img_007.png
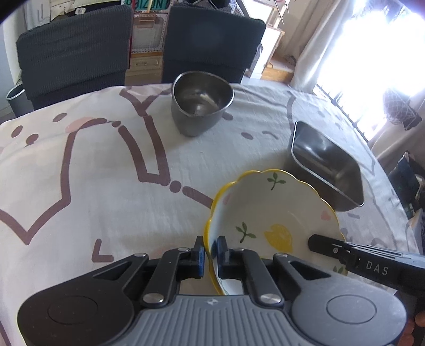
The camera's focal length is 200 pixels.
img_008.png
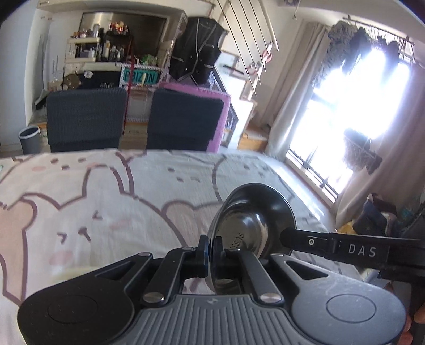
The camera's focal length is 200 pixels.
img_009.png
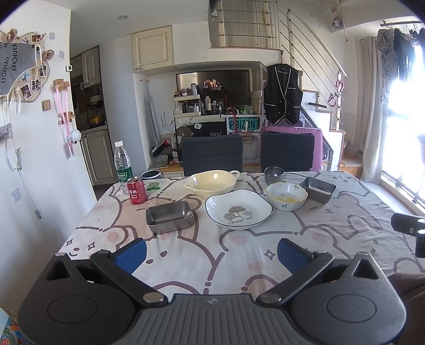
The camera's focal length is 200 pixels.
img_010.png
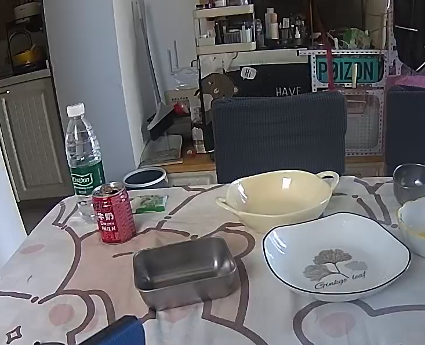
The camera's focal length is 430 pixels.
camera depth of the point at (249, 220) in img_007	18.6 cm
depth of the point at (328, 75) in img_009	185.1 cm
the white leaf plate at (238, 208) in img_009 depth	66.4 cm
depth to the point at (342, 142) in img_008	149.9 cm
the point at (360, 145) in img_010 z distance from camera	236.6 cm
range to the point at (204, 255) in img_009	48.5 cm
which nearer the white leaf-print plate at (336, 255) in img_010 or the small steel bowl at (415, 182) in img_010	the white leaf-print plate
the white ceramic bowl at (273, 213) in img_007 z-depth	19.4 cm
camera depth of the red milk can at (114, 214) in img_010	73.3 cm
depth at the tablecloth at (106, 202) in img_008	39.5 cm
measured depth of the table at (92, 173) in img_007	19.1 cm
